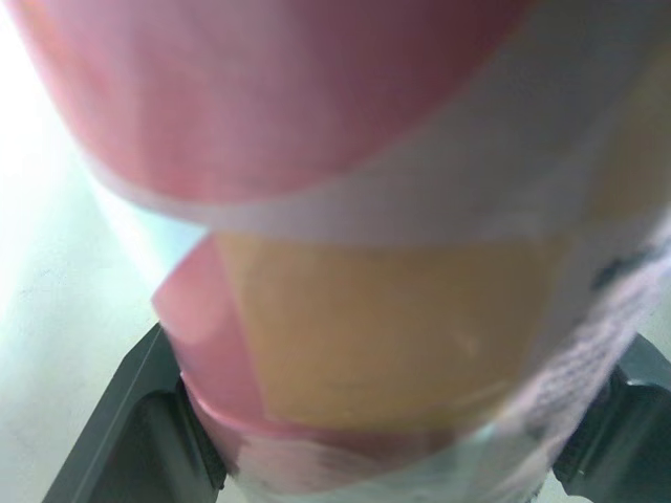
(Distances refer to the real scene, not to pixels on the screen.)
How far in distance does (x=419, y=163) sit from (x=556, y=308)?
0.027 metres

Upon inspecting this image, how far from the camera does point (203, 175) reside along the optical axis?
47 millimetres

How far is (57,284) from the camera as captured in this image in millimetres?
133

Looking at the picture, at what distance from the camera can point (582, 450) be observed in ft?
0.208

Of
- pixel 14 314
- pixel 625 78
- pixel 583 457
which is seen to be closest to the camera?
pixel 625 78

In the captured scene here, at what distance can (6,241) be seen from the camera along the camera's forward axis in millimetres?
141

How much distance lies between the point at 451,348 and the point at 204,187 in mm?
36

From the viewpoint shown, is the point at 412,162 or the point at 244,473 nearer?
the point at 412,162

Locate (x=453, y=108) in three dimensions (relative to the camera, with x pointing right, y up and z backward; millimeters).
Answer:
(11, 14, -41)

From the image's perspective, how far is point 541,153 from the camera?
0.142 feet

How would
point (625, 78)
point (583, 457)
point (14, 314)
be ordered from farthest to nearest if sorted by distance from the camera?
point (14, 314)
point (583, 457)
point (625, 78)

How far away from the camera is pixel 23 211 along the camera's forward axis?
145mm

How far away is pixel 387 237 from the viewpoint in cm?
4.6

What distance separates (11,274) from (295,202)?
0.139m

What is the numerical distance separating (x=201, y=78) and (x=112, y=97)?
0.042 ft

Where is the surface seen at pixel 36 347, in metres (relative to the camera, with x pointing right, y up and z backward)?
(-0.093, -0.030, -0.126)

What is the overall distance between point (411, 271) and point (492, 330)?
1.4cm

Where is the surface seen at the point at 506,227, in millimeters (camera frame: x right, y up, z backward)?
(19, 2, -46)

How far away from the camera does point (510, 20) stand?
0.038 m

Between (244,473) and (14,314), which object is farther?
(14,314)

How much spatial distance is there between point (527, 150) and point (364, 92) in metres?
0.018

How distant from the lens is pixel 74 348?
0.409ft

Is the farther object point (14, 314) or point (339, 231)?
point (14, 314)
